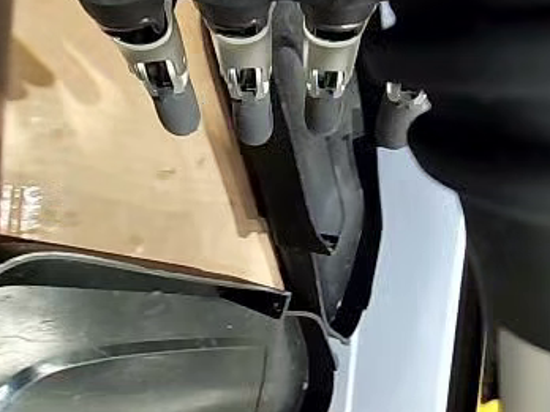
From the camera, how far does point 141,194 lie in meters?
0.24

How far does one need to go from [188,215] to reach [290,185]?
0.07 meters

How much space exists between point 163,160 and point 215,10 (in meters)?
0.14

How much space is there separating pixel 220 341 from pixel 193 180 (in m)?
0.10

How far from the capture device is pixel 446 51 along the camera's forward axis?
54 mm

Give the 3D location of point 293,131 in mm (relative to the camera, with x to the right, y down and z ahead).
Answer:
(11, -43, 292)

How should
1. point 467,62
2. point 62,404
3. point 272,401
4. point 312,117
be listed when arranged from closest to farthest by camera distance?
point 467,62, point 312,117, point 62,404, point 272,401

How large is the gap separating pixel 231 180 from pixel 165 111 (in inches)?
5.31

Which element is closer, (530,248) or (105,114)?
(530,248)

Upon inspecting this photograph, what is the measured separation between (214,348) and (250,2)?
231mm

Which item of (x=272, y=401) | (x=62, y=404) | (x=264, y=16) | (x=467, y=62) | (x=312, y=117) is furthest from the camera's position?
(x=272, y=401)

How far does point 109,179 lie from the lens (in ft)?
0.74

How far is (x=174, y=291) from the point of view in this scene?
0.26 m

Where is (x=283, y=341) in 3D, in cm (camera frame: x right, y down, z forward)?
(0.6, 9.5, 33.8)

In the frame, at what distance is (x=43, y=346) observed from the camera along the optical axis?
205 mm

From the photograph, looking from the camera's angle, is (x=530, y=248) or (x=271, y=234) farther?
(x=271, y=234)

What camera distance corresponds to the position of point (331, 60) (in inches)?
5.89

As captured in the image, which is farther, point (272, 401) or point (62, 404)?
point (272, 401)

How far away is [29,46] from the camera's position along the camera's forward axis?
192mm

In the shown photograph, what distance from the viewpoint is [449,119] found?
0.06 metres

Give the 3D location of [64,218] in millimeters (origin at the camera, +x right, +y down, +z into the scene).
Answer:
(-88, 6, 206)

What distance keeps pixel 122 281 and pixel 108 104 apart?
81 mm

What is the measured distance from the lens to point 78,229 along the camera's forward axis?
212 millimetres
